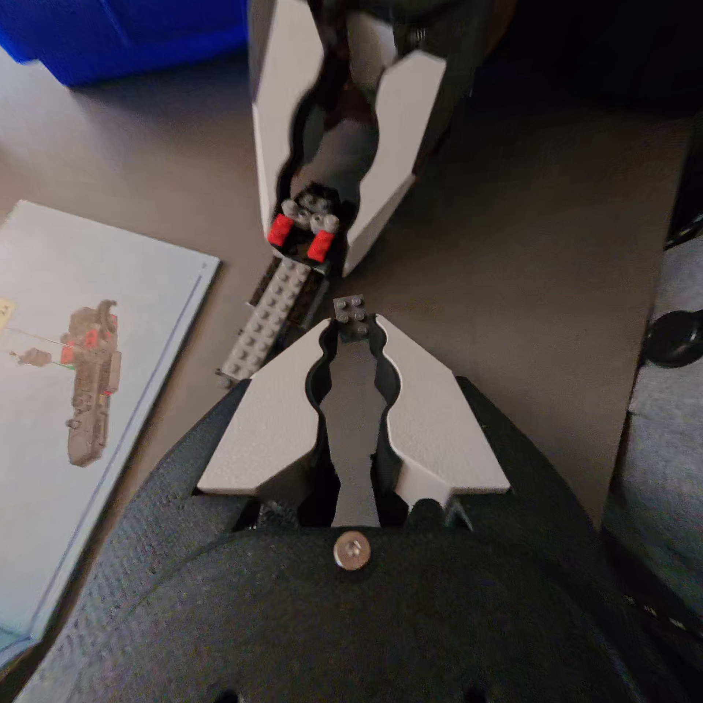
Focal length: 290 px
Prompt: How far from the camera would you say pixel <54, 160> is? In centimeters, please.
Response: Maybe 18.9 centimetres.

Prompt: how far between the small dark grey plate located at <352, 315> and pixel <175, 589>
In centimeters, please.
Response: Somewhere around 12.5 centimetres.

Prompt: Estimate the distance between the camera and the worktop located at <513, 266>. In centimeters, please.
Response: Somewhere near 19.5 centimetres.

Prompt: Depth comparison between the small dark grey plate located at <352, 315> and pixel <87, 52>: which is farther?
Response: Pixel <87, 52> is the farther one.

Prompt: Who is nearer to the camera, pixel <636, 594> or pixel <543, 119>?
Response: Pixel <636, 594> is nearer the lens.

Prompt: What distance separates pixel <175, 589> from the camera? In centimeters, please.
Response: Around 4.6 centimetres.

Prompt: How much extra depth does pixel <457, 80> have over pixel <315, 372>? In centimeters, please.
Response: Pixel <457, 80> is 2.4 centimetres farther back.

